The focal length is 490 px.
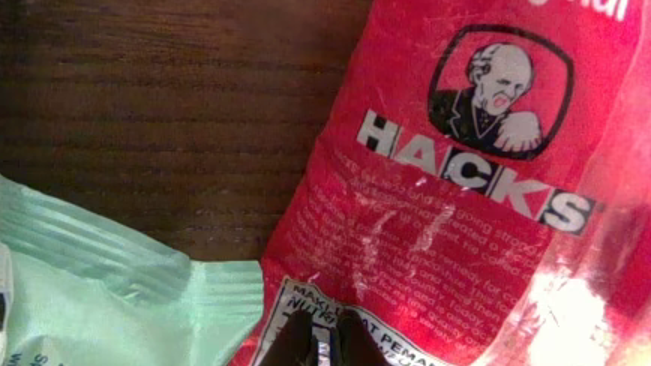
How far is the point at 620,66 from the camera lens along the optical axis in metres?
0.07

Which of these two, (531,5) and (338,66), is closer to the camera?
(531,5)

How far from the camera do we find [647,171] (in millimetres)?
74

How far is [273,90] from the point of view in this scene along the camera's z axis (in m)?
0.09

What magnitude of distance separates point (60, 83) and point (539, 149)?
7.8cm

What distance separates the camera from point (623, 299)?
0.08m

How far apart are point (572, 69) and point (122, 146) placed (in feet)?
0.24

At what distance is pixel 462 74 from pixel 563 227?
0.03m

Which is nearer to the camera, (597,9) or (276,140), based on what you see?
(597,9)

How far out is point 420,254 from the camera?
0.252ft

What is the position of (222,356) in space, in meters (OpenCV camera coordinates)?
(-0.016, 0.026, 0.075)

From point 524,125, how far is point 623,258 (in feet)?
0.10

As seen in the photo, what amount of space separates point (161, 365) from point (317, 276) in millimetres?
28

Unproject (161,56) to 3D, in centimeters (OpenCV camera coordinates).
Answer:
(-2.9, -2.2, 8.5)

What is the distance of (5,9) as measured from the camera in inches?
2.99

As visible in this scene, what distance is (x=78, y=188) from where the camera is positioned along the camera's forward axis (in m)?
0.09

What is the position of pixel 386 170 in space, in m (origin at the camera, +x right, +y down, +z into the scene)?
(0.009, -0.002, 0.076)

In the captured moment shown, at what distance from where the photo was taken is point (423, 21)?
7.2 cm

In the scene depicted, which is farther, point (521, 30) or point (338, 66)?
point (338, 66)

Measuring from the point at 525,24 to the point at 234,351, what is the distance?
6.4 centimetres

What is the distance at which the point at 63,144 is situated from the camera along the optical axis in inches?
3.32
